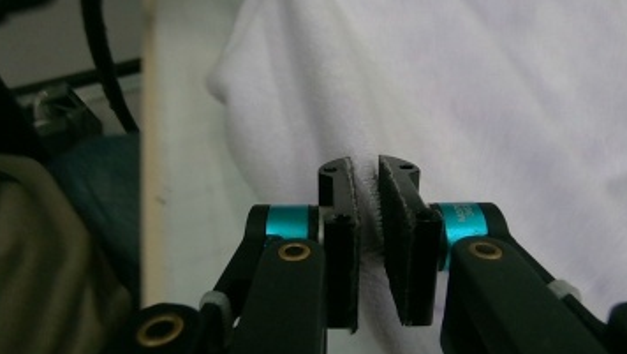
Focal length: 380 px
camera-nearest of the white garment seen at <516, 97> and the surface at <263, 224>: The surface at <263, 224>
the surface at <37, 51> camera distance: 145.9 centimetres
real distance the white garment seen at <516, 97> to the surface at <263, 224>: 19.0 centimetres
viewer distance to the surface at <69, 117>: 103.4 centimetres
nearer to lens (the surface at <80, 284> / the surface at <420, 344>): The surface at <420, 344>
